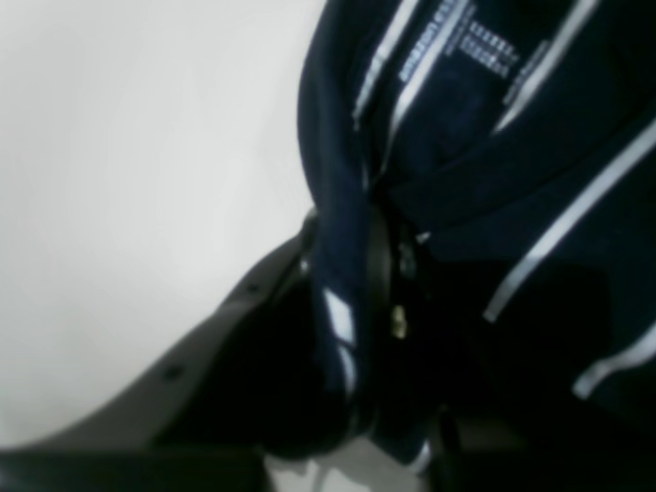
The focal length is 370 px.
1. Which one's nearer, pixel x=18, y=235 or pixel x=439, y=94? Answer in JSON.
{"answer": "pixel x=439, y=94"}
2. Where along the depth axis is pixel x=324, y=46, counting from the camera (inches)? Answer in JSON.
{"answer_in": 3.9}
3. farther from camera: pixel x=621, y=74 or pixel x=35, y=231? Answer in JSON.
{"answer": "pixel x=35, y=231"}
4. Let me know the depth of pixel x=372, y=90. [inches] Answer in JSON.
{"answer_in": 4.0}
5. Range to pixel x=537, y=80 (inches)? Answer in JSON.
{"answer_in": 3.6}
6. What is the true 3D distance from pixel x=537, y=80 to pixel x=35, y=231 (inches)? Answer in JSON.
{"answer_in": 7.0}
